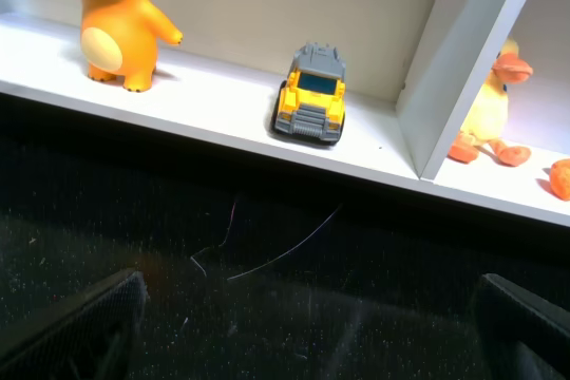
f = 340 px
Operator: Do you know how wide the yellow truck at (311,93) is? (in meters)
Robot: approx. 0.057 meters
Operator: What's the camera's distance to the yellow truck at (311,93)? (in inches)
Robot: approx. 11.5 inches
